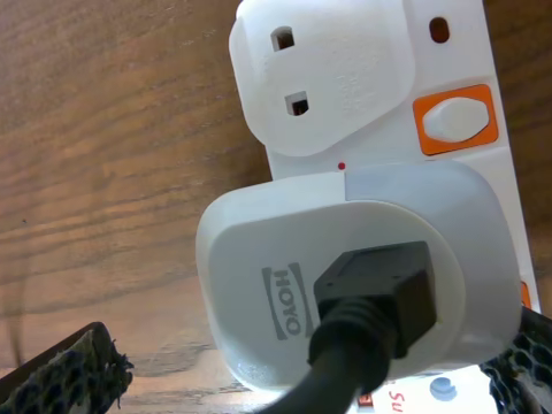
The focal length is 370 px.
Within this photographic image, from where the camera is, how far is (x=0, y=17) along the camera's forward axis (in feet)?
0.531

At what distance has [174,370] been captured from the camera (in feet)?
0.528

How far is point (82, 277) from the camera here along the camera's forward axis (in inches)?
6.59

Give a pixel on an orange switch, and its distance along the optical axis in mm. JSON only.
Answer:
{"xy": [453, 121], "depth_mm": 98}

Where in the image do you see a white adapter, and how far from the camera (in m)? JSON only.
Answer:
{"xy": [263, 246], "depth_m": 0.080}

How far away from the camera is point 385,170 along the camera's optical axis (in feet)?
0.258

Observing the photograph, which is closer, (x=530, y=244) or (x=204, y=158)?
(x=530, y=244)

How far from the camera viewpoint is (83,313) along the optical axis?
17.0cm

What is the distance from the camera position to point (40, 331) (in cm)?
17.8

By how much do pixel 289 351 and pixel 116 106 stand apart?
0.121 metres

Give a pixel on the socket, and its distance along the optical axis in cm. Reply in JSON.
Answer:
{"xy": [459, 40], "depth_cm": 9.7}

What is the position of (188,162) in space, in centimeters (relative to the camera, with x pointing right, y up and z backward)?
(-3.4, 1.7, -14.6)

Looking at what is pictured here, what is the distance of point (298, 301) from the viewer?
78 millimetres

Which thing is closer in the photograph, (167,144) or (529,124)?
(529,124)

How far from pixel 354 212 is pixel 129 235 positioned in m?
0.115

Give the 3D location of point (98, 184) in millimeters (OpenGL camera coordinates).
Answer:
(-75, 9, -158)

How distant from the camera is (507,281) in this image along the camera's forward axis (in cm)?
6.9

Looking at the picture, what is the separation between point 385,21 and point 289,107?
3.4 centimetres

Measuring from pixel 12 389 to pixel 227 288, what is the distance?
0.043 m

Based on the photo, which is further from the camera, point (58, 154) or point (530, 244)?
point (58, 154)
